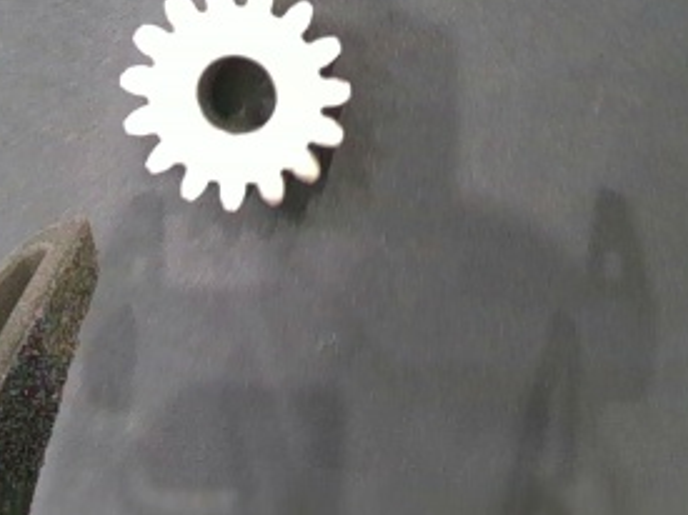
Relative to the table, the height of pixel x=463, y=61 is 0cm.
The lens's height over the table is 18cm.
